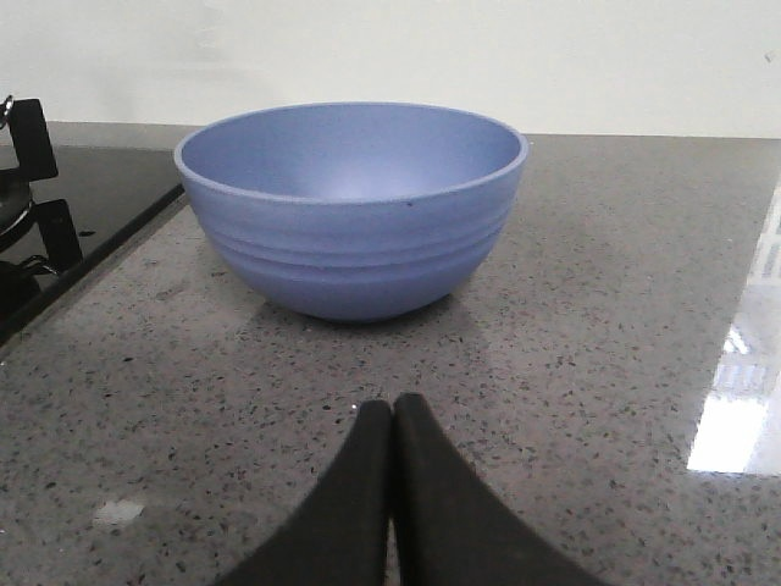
Measured left/right from the fingertips, the light-blue bowl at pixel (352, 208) sits 1.3 centimetres to the left.
The along-axis distance from the fingertips to the light-blue bowl works out to 9.4 centimetres.
From the hand camera's perspective, the light-blue bowl is offset from the gripper centerline by 2.4 centimetres up.
